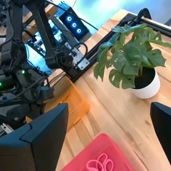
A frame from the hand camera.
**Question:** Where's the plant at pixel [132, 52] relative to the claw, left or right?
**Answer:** right

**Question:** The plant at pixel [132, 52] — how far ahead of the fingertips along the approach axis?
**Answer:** 24.4 cm

